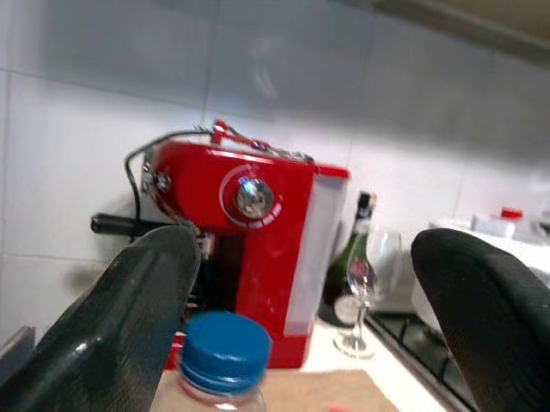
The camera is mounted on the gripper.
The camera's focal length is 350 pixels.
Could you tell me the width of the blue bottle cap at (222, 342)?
Side to side, the width of the blue bottle cap at (222, 342) is about 2.9 centimeters.
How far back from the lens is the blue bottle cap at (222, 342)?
The depth of the blue bottle cap at (222, 342) is 12.0 centimeters.
